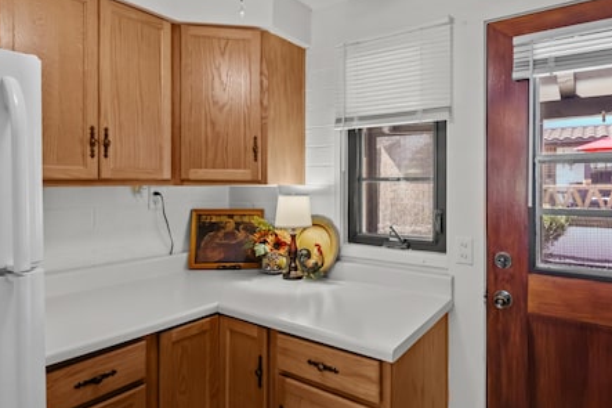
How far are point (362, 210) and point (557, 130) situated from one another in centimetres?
95

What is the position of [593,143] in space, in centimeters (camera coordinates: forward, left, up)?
(149, -104, 22)

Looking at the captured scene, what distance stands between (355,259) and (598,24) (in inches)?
54.7

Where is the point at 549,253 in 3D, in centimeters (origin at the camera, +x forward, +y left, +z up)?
(160, -93, -19)

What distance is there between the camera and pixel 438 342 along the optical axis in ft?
5.70

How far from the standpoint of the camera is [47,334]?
4.60 feet

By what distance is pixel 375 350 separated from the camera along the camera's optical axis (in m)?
1.34

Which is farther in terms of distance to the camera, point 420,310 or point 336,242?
point 336,242

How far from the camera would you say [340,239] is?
2.18 metres

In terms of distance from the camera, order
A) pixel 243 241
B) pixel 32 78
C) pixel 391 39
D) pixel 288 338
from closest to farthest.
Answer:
pixel 32 78
pixel 288 338
pixel 391 39
pixel 243 241

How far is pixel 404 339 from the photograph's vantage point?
140cm

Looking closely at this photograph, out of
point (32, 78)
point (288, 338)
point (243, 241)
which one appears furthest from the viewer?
point (243, 241)

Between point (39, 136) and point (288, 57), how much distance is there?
1.42 m

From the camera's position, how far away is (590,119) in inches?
58.6

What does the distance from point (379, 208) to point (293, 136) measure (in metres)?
0.59

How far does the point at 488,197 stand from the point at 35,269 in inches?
61.4

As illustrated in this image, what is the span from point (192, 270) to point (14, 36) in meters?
1.40

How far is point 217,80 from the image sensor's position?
1.97 m

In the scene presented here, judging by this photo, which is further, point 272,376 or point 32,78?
point 272,376

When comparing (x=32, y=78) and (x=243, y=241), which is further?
(x=243, y=241)

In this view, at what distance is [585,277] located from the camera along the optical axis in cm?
153

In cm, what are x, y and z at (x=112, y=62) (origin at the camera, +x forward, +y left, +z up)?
(170, 79, 58)

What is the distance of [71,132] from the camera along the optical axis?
5.18 ft
